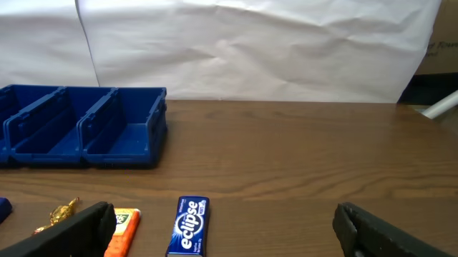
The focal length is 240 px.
Filling the blank in 'the gold candy near (64,211) is to the ___ of the blue pack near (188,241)', which word makes it true, right or left?
left
A person stands across from the camera looking straight at it. To that person, is the blue pack on the right or left side of the gold candy near (64,211)?
left
